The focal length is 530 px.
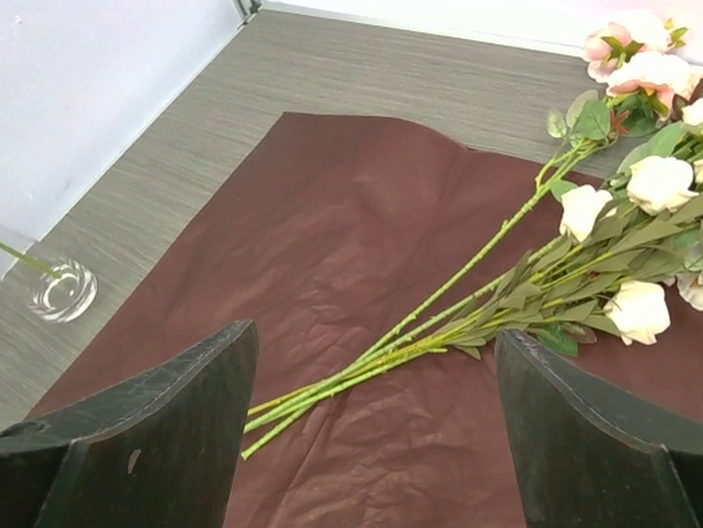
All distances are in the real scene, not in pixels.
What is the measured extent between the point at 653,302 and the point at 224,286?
1.271 feet

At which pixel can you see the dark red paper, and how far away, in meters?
[356,496], 0.390 meters

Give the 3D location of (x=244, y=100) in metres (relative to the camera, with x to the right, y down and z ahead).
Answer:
(-0.139, -0.214, 0.705)

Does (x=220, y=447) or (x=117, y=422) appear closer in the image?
(x=117, y=422)

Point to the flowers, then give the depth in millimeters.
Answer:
[651, 208], 365 millimeters

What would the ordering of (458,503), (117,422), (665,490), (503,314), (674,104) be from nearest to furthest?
(665,490) < (117,422) < (458,503) < (503,314) < (674,104)

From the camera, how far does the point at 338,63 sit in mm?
691

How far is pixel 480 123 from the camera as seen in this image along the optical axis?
564 mm

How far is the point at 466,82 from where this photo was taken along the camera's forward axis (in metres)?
0.605

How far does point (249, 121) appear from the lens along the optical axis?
0.676 metres

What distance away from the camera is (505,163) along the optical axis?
521 millimetres

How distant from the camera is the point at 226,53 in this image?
77.9 cm

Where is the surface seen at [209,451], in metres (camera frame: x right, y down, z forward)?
(-0.030, 0.040, 0.113)

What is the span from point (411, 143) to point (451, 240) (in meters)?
0.130

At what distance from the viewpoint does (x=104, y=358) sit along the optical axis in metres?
0.531

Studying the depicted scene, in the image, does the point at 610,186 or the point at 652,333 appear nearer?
the point at 652,333

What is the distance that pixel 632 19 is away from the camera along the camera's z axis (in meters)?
0.497

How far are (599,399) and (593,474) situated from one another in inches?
0.57

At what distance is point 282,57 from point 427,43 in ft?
0.669
